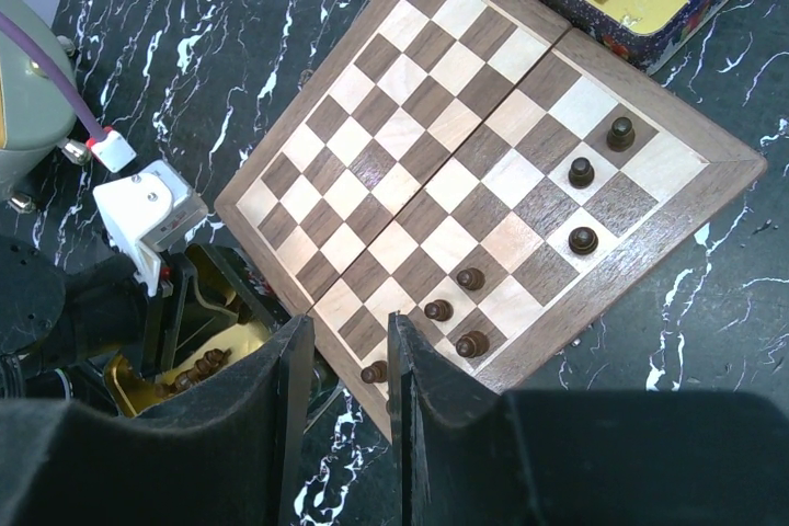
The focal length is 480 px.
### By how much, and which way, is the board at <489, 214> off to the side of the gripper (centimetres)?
Right: 8.9 cm

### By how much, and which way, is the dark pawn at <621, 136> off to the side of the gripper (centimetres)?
Right: 15.6 cm

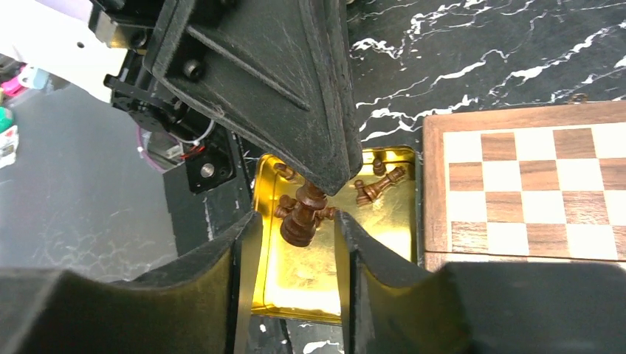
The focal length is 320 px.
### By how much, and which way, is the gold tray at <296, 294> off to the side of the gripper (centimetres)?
Left: 1.0 cm

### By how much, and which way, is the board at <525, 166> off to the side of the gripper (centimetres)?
Right: 20.6 cm

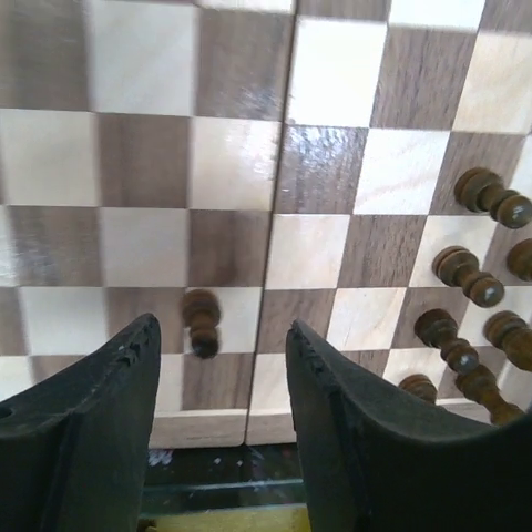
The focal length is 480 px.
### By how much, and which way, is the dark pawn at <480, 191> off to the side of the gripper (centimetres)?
Right: 8.9 cm

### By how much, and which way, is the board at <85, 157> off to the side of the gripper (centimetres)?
Left: 4.2 cm

